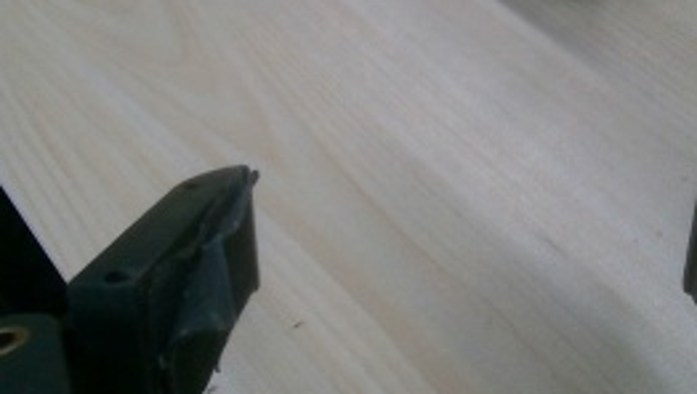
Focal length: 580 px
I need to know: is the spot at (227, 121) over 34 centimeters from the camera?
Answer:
Nope.
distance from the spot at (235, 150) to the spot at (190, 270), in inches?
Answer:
Just about 3.6 inches.
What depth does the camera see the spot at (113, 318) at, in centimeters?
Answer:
6.6 centimeters or so.
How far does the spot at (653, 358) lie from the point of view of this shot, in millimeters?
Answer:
The camera is 121 millimeters from the spot at (653, 358).
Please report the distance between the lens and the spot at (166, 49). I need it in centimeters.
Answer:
Maybe 18.2 centimeters.
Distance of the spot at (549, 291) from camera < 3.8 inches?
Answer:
Nope.
